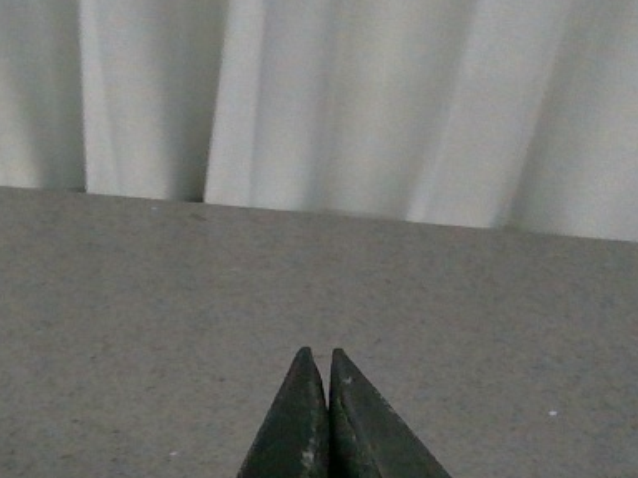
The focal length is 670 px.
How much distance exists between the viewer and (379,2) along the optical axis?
557 mm

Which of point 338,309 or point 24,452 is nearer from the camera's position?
point 24,452

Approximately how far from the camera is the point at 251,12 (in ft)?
1.75

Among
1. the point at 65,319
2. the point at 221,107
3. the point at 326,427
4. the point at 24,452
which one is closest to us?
the point at 326,427

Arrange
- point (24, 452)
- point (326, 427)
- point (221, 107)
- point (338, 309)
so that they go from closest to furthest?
1. point (326, 427)
2. point (24, 452)
3. point (338, 309)
4. point (221, 107)

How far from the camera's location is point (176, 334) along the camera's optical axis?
0.50 metres

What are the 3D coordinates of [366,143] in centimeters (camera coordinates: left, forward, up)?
(-4.4, 63.8, 9.1)

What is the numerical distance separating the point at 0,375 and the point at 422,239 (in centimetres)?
38.9

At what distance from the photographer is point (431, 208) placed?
658 millimetres

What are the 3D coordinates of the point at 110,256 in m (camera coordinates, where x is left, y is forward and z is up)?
(0.186, 0.577, -0.016)

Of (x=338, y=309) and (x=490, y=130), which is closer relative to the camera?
(x=338, y=309)

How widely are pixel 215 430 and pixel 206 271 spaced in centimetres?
17.6

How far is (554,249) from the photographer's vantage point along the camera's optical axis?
0.65 meters

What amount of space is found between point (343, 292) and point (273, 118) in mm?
171

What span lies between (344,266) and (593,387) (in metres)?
0.22

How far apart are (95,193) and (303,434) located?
0.63 metres

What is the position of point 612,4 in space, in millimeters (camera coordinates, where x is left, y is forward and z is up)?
(-230, 545, 186)

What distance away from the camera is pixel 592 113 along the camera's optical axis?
60.1 centimetres

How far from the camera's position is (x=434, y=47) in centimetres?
57.9

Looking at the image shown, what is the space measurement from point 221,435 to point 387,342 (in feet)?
0.51

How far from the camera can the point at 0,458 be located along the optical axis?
0.39 m

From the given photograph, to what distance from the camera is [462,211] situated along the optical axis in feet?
2.17

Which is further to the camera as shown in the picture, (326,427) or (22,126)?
(22,126)
